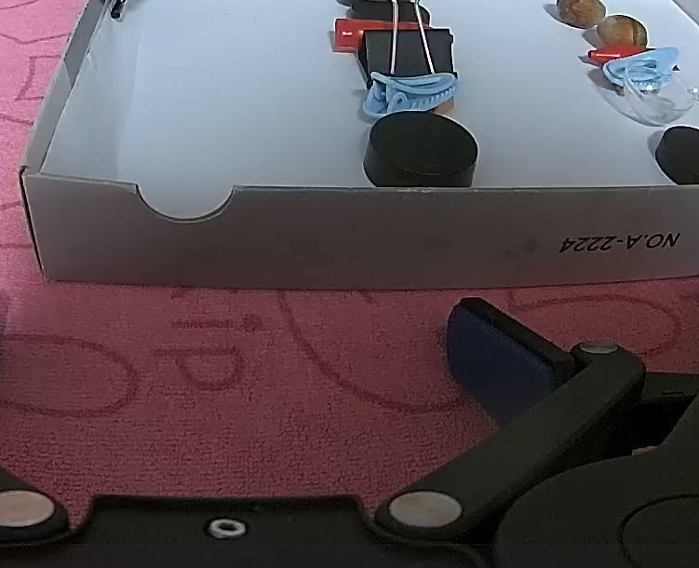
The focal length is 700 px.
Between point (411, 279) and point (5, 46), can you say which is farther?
point (5, 46)

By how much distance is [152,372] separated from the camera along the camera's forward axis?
0.151 meters

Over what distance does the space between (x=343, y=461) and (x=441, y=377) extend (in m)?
0.032

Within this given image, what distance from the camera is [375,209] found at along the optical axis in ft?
0.504

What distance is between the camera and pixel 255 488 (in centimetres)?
13.7

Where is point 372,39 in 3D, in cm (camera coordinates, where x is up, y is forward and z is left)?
(8.6, 23.7, -1.0)

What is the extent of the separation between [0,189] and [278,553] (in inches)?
6.42

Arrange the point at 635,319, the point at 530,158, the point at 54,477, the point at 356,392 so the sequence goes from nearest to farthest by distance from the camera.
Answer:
the point at 54,477 → the point at 356,392 → the point at 635,319 → the point at 530,158

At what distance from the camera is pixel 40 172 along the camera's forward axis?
14.3 centimetres

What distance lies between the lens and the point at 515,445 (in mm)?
77

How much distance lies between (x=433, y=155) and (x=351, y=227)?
0.054 metres

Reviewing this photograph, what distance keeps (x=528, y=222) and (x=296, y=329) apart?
60 mm

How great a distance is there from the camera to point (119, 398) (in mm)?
145

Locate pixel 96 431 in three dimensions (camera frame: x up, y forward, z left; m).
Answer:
(-0.033, 0.139, 0.052)

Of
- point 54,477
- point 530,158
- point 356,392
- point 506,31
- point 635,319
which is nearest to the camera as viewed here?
point 54,477

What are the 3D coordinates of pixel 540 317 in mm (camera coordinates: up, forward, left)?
(-10, 176, -49)

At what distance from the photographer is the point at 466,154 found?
0.660ft

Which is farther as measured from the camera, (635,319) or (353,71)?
(353,71)

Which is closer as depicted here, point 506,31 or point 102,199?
point 102,199

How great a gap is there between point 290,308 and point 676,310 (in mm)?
108

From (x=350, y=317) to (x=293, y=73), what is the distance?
109mm

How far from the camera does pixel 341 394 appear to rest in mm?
155

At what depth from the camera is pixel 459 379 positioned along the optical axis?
0.154 m
